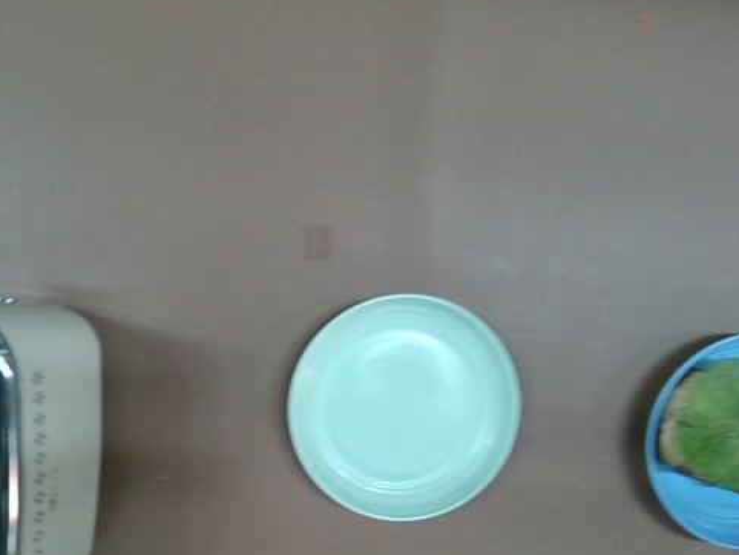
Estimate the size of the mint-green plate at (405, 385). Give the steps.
Real size ≈ 20.3 cm
Edges: (289, 407), (520, 407)
Size in the image = 520 − 289 = 231 px
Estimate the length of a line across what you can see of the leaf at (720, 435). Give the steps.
Real size ≈ 11.1 cm
Edges: (720, 361), (720, 485)
Size in the image = 485 − 361 = 124 px
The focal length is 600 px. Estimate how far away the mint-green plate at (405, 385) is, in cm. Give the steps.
Distance from the camera = focal length × real size / size in the image = 600 × 20.3 / 231 = 52.7 cm
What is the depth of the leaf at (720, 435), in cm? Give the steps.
Distance from the camera = focal length × real size / size in the image = 600 × 11.1 / 124 = 53.7 cm
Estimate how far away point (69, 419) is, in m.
0.43
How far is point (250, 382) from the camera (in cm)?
53.4
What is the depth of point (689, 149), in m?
0.53
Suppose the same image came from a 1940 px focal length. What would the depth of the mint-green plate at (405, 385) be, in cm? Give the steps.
Distance from the camera = focal length × real size / size in the image = 1940 × 20.3 / 231 = 170.5 cm
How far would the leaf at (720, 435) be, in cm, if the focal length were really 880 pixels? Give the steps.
Distance from the camera = focal length × real size / size in the image = 880 × 11.1 / 124 = 78.8 cm
